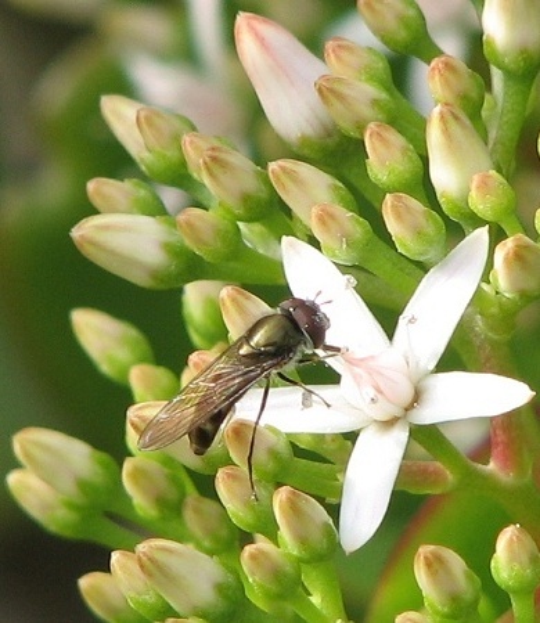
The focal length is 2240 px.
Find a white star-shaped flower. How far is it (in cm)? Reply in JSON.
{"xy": [385, 374], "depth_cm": 8.1}
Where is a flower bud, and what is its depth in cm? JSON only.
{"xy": [284, 82], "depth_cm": 8.7}
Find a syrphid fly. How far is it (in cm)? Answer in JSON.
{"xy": [240, 375], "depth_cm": 8.3}
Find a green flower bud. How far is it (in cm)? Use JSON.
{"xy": [137, 249], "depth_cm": 8.8}
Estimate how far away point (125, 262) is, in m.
0.088
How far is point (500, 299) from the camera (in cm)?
8.2
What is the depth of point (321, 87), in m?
0.085
